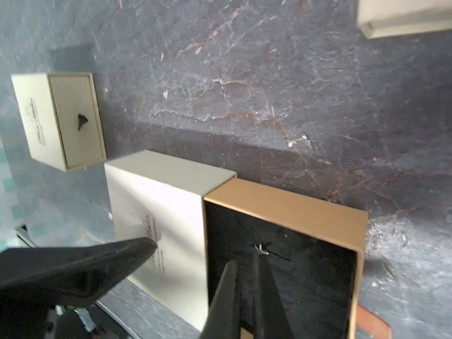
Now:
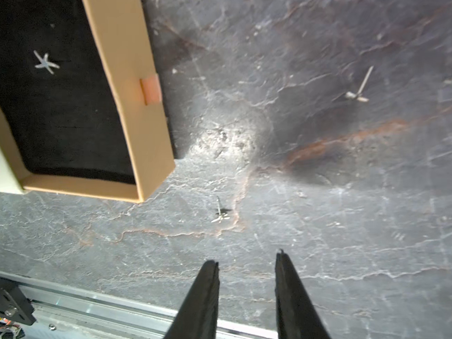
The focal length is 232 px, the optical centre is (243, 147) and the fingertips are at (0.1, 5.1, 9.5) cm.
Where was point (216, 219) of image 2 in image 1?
out of view
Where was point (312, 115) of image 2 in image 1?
out of view
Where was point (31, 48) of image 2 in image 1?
[258, 238]
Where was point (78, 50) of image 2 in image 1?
[302, 260]
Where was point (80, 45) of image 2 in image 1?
[306, 257]
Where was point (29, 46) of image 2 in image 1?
[256, 236]
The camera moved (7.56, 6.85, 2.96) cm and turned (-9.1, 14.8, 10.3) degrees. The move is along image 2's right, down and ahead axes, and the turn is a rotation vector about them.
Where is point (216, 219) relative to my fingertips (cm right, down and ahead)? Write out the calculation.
In image 1: out of view, so can't triangulate
Depth by eye: about 14.6 cm
Right of the camera: about -1.7 cm
Down from the camera: about 4.2 cm
Offset = (right, down, depth) - fingertips = (-1.7, 4.2, 14.6) - (0.1, 5.1, 9.5) = (-1.8, -0.9, 5.1) cm
Is that point where the fingertips would close? no
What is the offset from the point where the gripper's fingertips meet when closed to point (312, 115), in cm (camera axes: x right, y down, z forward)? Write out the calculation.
In image 1: out of view, so can't triangulate
Depth by eye: about 10.6 cm
Right of the camera = (x - centre x) * depth / focal length = (312 - 243) * 10.6 / 232 = 3.2 cm
Down from the camera = (y - centre y) * depth / focal length = (115 - 147) * 10.6 / 232 = -1.5 cm
Offset = (right, down, depth) - fingertips = (3.2, -1.5, 10.6) - (0.1, 5.1, 9.5) = (3.1, -6.6, 1.1) cm
Is that point where the fingertips would close? no
